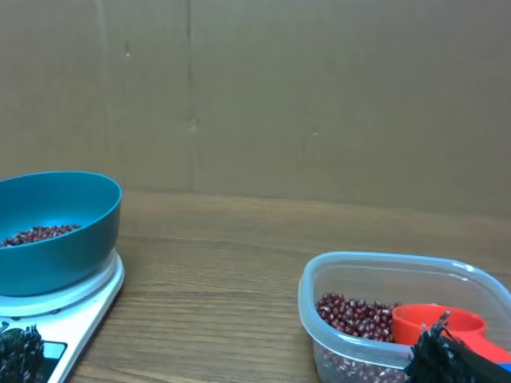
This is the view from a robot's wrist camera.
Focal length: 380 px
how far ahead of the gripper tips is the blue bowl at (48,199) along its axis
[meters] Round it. 0.33 metres.
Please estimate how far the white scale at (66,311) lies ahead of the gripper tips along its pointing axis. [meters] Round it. 0.20 metres.
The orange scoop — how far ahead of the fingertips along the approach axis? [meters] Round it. 0.18 metres.
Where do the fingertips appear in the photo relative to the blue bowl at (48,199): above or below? Below.
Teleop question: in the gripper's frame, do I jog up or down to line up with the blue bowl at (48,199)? Down.
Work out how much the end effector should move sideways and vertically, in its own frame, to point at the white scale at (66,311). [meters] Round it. Left by 0.15 metres; down by 0.16 metres.
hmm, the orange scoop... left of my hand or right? Right.
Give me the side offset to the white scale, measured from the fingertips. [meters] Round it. Left by 0.15 metres.
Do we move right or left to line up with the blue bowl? Left.
